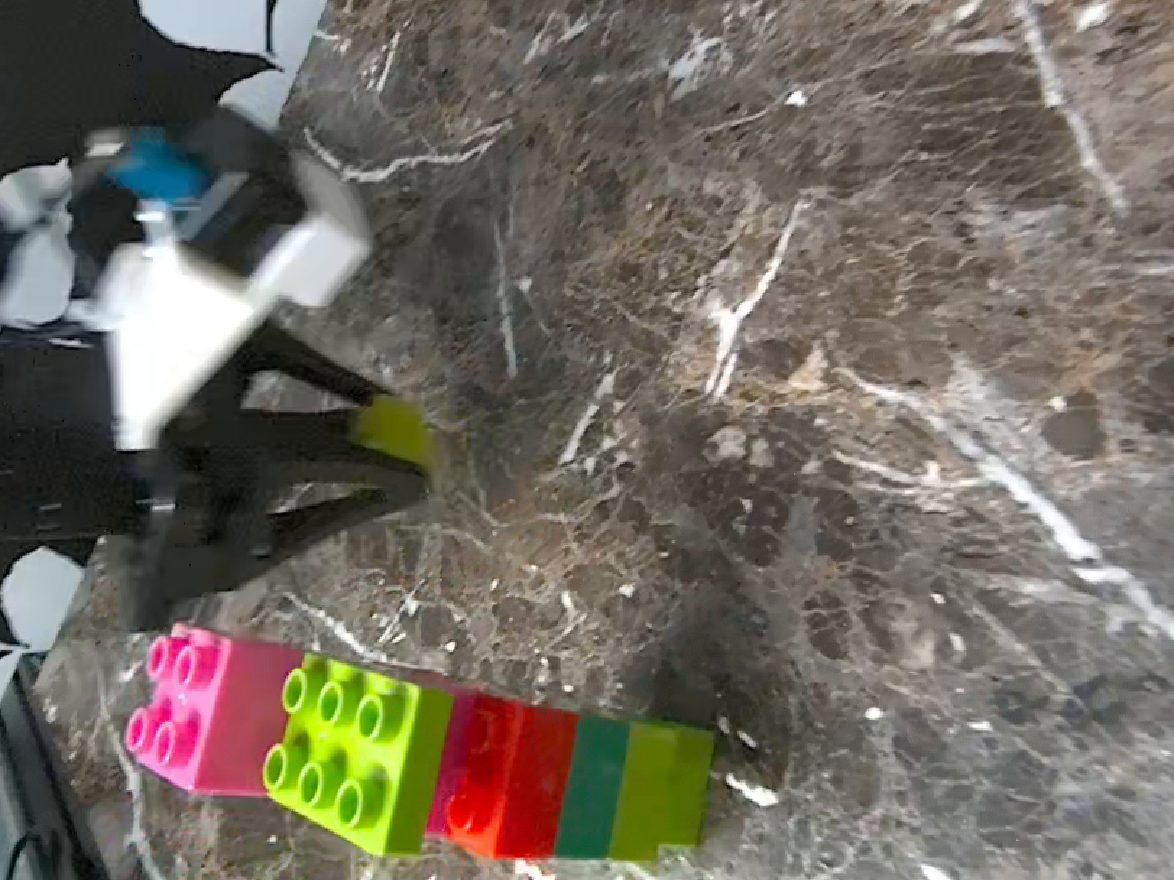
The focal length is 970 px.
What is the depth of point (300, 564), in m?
0.491
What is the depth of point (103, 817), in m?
0.551
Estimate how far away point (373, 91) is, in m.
0.593
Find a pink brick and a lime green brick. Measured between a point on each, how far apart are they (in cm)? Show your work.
Pink brick: pixel (208, 730), depth ~ 21.7 cm
Lime green brick: pixel (353, 766), depth ~ 20.8 cm
Offset in the image plane ~ 3.5 cm
Depth offset = 21.7 - 20.8 = 0.9 cm
Distance = sqrt(offset in the image plane**2 + depth offset**2) = sqrt(3.5**2 + 0.9**2) = 3.6 cm
